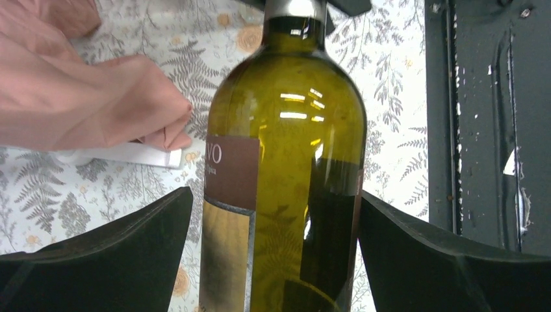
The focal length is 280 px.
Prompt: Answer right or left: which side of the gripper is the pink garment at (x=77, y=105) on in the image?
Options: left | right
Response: left

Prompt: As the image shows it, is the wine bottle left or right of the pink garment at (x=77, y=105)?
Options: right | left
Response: right

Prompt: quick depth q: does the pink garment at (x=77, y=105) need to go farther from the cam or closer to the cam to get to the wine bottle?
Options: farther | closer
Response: closer

